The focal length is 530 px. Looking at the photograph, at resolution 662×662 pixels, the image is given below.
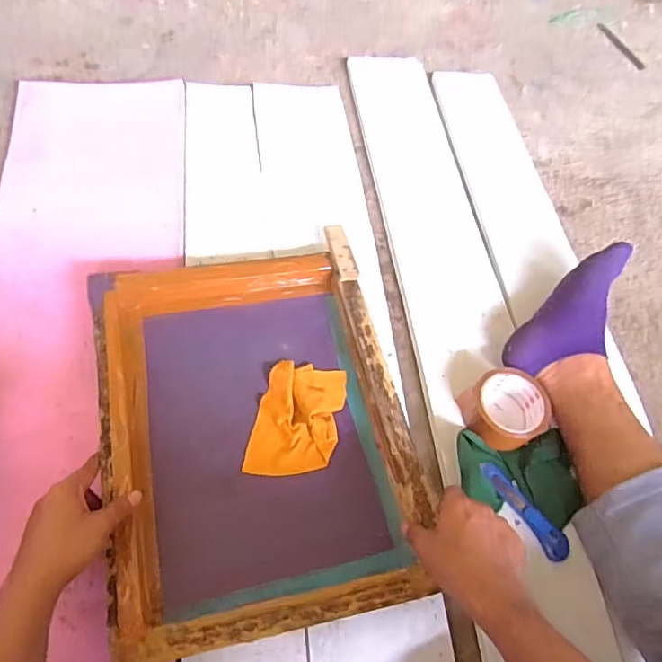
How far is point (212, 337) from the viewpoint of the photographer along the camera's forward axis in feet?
2.336

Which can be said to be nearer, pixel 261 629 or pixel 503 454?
pixel 261 629

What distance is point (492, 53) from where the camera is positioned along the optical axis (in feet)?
3.490

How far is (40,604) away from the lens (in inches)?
16.55

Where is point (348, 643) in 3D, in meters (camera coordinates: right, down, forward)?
(0.019, 0.336, 0.561)

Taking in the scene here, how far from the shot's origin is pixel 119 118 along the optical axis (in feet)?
2.785

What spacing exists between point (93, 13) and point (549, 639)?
115.5 cm

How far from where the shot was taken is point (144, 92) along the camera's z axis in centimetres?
88.2

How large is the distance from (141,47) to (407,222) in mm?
577

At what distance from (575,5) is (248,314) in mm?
1000

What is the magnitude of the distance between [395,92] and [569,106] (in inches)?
12.98

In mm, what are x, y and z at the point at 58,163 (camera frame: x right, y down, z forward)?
(-416, -256, 792)

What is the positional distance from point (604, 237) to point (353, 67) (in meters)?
0.525

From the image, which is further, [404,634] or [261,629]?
[404,634]

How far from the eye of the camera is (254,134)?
2.880 ft

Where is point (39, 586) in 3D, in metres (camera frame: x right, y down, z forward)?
(-0.245, 0.214, 0.426)

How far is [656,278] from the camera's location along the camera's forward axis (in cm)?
85.8

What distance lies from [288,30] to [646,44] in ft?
2.352

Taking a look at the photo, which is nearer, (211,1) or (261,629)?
(261,629)

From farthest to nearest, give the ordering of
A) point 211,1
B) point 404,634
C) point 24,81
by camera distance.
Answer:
1. point 211,1
2. point 24,81
3. point 404,634

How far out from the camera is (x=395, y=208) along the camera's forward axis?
2.794 feet

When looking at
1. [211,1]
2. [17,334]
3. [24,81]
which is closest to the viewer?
[17,334]

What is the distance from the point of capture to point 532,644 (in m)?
0.432
